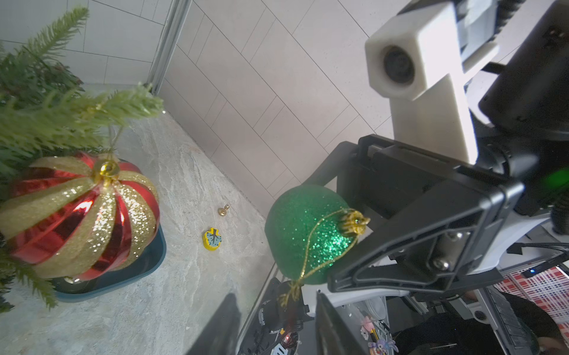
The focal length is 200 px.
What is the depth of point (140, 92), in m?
0.087
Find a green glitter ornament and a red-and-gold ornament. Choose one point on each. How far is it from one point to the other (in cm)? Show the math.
Green glitter ornament: pixel (311, 216), depth ≈ 11.2 cm
Red-and-gold ornament: pixel (80, 215), depth ≈ 9.9 cm
Gap in the image plane ≈ 11.8 cm
Depth gap = 11.2 - 9.9 = 1.3 cm
Distance = sqrt(gap in the image plane^2 + depth gap^2) = sqrt(11.8^2 + 1.3^2) = 11.9 cm
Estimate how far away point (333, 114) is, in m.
0.573
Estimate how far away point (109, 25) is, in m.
0.498
